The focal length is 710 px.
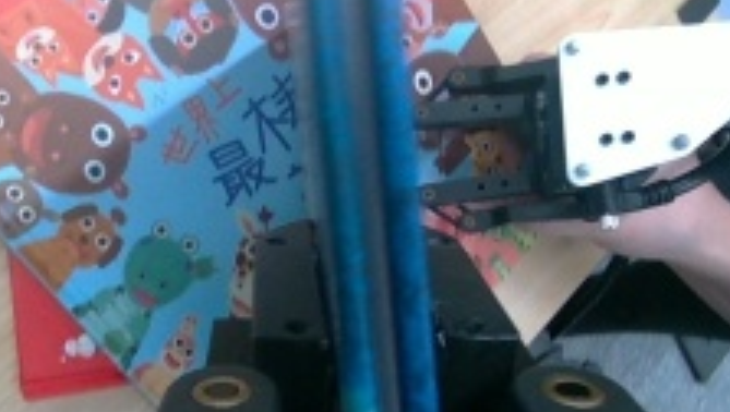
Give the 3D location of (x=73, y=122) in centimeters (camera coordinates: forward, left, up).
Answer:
(28.9, 12.2, 3.5)

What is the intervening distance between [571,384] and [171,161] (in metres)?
0.259

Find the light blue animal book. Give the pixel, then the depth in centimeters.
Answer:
(129, 125), 30.2 centimeters

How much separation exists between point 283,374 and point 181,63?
0.261 meters

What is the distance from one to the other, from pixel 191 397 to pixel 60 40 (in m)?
0.258

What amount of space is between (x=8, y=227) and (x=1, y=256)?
0.024 m

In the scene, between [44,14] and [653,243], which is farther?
[653,243]

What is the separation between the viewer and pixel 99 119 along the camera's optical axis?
29.5cm

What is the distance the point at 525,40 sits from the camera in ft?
1.521

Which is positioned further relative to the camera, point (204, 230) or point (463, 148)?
point (463, 148)

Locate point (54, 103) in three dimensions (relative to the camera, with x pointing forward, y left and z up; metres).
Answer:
(0.285, 0.129, 0.043)

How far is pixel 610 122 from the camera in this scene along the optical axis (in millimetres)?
265

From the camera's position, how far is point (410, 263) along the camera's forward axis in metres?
0.070

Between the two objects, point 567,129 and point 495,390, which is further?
point 567,129

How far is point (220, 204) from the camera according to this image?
12.69 inches

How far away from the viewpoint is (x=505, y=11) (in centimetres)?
45.6

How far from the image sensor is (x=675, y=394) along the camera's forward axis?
1.519 meters

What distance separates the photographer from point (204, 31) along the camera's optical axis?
1.065ft
